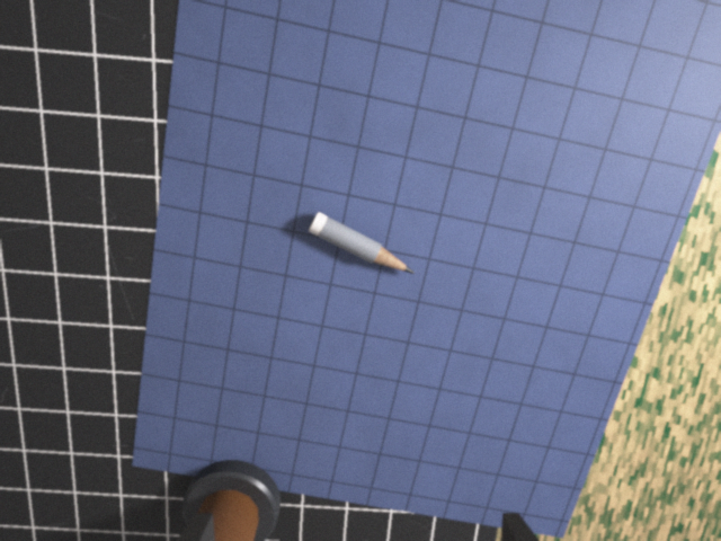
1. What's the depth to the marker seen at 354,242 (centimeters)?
About 38.0cm
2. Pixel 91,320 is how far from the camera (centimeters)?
About 41.4cm
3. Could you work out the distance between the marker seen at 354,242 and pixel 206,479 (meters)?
About 0.258m
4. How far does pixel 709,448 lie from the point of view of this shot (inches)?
About 45.6in
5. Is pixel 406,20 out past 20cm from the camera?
Yes
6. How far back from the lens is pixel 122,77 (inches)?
About 14.3in
